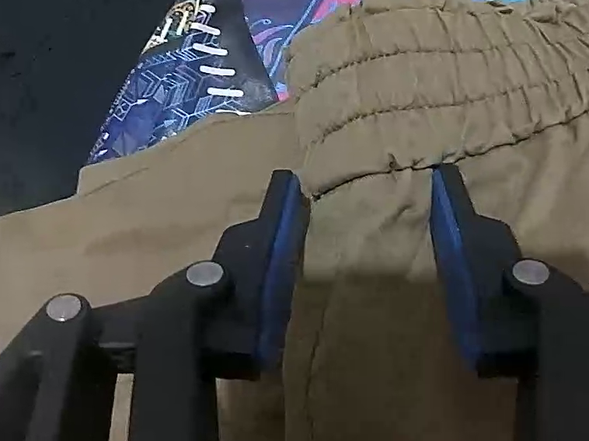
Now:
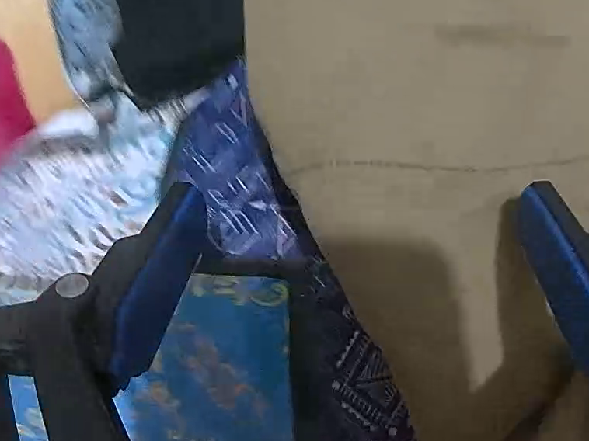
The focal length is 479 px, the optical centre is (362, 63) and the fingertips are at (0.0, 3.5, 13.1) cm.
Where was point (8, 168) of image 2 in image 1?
out of view
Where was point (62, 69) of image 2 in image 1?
out of view
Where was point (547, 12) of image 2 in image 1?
[192, 193]
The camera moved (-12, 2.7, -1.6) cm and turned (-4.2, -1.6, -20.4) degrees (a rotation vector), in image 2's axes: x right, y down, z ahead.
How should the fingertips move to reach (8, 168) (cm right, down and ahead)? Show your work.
Match in image 1: out of view, so can't triangulate
Estimated depth: about 19.9 cm
Right of the camera: about -18.9 cm
Down from the camera: about 5.6 cm
Offset = (right, down, depth) - fingertips = (-18.9, 5.6, 19.9) - (0.0, 3.5, 13.1) = (-18.9, 2.1, 6.8) cm
Between the fingers? no
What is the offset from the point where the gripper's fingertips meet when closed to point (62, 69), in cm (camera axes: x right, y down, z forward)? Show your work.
Match in image 1: out of view, so can't triangulate
Estimated depth: about 21.1 cm
Right of the camera: about -15.4 cm
Down from the camera: about 0.3 cm
Offset = (right, down, depth) - fingertips = (-15.4, 0.3, 21.1) - (0.0, 3.5, 13.1) = (-15.4, -3.2, 8.0) cm
Between the fingers? no
